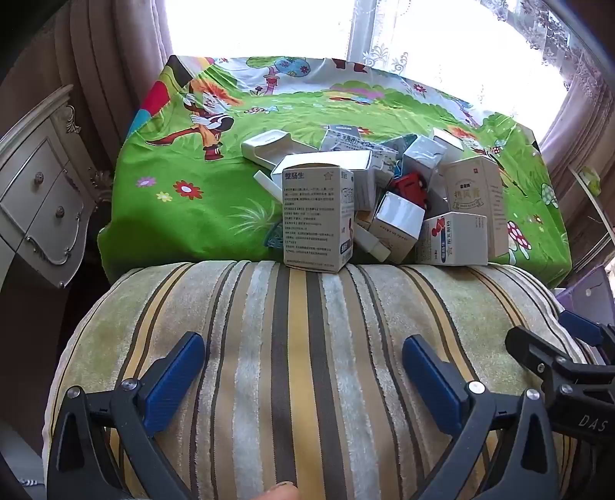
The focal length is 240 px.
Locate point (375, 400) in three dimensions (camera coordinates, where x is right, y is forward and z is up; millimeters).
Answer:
(29, 82, -55)

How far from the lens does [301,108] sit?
0.389 metres

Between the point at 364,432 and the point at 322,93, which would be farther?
the point at 322,93

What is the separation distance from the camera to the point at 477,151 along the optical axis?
394mm

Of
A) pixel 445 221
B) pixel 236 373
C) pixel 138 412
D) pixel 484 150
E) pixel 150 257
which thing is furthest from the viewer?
pixel 484 150

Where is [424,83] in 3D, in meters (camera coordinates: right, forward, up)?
(0.402, 0.530, 0.603)

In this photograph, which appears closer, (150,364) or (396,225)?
(150,364)

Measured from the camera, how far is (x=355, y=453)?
0.214 feet

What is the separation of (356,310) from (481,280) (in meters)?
0.113

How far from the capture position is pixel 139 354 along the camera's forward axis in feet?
0.323

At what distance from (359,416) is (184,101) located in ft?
1.526

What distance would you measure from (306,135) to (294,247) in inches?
9.70

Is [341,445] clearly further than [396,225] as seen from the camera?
No

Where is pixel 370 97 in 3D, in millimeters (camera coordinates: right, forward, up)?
(173, 478, 433)

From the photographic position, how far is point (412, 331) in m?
0.109

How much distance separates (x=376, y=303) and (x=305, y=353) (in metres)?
0.051

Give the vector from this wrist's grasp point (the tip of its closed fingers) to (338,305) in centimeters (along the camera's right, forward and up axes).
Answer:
(1.9, -0.7, 1.4)

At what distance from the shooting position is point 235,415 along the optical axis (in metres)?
0.077

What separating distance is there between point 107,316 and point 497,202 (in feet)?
1.101

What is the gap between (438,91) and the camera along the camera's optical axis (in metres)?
0.520

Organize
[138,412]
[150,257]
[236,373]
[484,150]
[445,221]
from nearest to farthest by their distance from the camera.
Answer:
[138,412]
[236,373]
[445,221]
[150,257]
[484,150]

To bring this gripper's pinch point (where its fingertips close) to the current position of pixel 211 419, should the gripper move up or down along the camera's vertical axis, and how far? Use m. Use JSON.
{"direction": "down", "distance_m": 0.026}

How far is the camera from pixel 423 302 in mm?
126

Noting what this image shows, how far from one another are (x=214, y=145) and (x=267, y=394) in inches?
13.17

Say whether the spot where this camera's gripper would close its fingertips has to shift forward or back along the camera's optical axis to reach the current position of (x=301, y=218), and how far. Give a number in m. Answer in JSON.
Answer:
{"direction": "forward", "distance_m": 0.022}

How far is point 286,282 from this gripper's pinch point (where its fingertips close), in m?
0.029

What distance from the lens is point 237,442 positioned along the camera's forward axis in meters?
0.068
